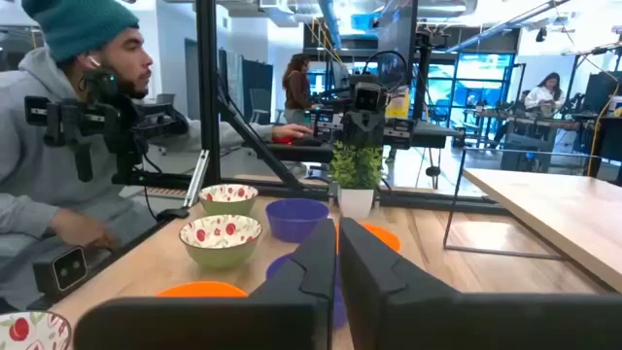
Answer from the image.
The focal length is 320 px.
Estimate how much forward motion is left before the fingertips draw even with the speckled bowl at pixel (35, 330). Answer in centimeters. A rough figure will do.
To be level with the speckled bowl at pixel (35, 330), the gripper must still advance 12 centimeters.
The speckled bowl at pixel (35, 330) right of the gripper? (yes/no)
no
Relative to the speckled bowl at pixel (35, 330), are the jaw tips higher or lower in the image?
The jaw tips are higher in the image.
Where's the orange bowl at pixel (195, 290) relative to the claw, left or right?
Horizontally, the orange bowl at pixel (195, 290) is offset from the gripper to the left.
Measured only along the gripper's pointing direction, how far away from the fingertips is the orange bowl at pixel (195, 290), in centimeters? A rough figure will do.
Looking down the gripper's axis, the fingertips are behind the orange bowl at pixel (195, 290) by 18 centimeters.
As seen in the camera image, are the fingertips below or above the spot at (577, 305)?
In the camera image, the fingertips are above the spot at (577, 305).
